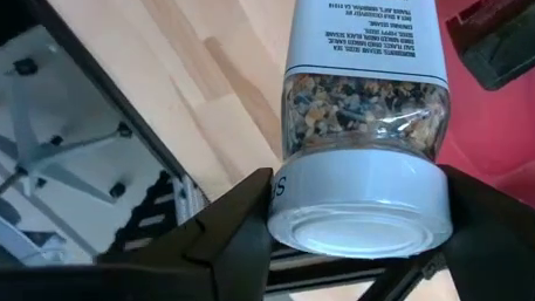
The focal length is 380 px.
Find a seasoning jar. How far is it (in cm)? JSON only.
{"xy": [358, 207], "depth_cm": 8.0}
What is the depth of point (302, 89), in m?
0.094
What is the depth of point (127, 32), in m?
0.295
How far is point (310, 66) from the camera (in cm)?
9.4
